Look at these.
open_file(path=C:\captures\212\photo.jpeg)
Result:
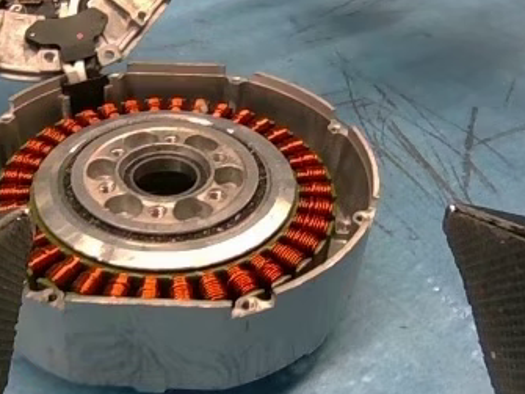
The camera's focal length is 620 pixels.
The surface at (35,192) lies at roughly 14 cm from the camera.
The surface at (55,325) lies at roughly 11 cm from the camera.
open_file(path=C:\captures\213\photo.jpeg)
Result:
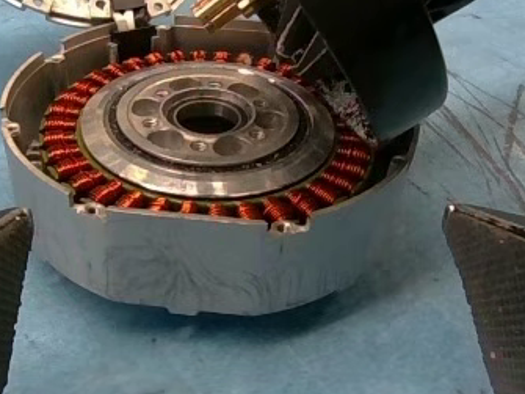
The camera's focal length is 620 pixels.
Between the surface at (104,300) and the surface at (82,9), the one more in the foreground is the surface at (104,300).
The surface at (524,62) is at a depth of 26 cm.
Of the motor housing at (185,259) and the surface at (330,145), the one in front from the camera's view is the motor housing at (185,259).
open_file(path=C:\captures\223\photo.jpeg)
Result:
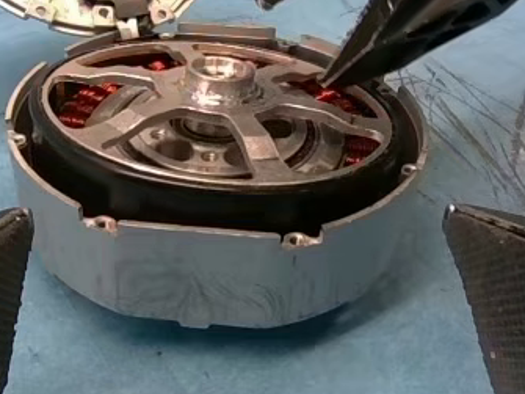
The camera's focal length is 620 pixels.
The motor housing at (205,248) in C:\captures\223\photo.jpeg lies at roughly 11 cm from the camera.
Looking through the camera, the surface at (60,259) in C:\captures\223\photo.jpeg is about 12 cm away.
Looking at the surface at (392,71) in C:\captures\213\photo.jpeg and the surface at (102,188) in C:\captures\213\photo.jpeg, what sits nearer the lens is the surface at (392,71) in C:\captures\213\photo.jpeg.
